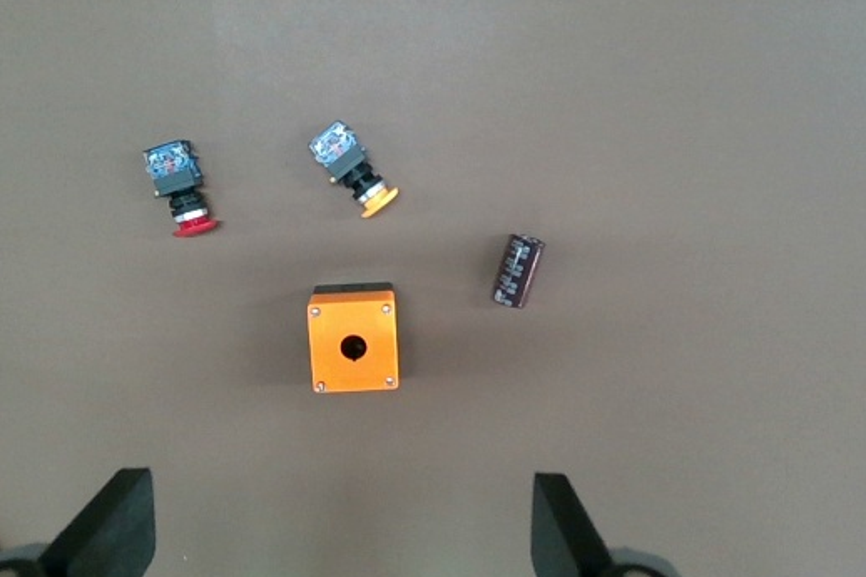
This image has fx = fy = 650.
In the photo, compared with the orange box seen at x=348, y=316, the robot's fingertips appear lower.
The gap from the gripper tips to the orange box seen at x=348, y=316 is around 15 inches.
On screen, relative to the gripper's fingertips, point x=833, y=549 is lower.
